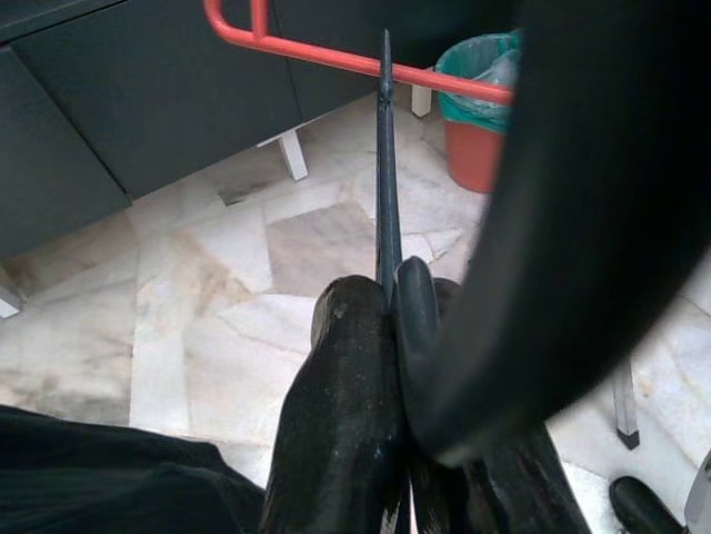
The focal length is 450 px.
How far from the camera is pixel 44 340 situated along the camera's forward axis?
972 mm

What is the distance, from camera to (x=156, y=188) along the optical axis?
860 mm

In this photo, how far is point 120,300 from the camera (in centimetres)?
100.7

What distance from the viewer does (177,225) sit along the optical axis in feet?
3.631

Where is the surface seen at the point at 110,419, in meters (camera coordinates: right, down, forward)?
(-0.474, 0.290, 0.861)

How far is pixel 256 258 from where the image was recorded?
1.026m

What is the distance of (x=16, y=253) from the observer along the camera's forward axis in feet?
2.678

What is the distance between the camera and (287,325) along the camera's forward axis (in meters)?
0.928

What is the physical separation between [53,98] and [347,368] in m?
0.800

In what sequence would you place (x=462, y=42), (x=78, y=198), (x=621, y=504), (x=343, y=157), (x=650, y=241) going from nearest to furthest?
(x=650, y=241) < (x=621, y=504) < (x=78, y=198) < (x=462, y=42) < (x=343, y=157)

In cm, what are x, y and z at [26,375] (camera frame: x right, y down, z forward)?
(-68.8, 22.3, 93.4)

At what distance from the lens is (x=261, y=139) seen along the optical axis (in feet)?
2.953

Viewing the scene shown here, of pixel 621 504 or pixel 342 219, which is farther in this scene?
pixel 342 219

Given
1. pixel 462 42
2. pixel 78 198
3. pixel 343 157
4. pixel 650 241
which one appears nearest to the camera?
pixel 650 241

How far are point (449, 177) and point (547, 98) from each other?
3.528 ft

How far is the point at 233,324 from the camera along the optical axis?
942 millimetres

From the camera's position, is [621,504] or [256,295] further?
[256,295]

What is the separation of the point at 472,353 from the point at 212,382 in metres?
0.890

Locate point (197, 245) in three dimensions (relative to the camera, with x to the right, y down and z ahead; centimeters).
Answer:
(-38.1, -5.2, 106.7)

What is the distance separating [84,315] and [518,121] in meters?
1.132

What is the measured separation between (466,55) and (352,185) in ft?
1.247

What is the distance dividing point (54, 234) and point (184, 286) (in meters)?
0.269

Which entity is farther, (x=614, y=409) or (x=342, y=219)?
(x=342, y=219)
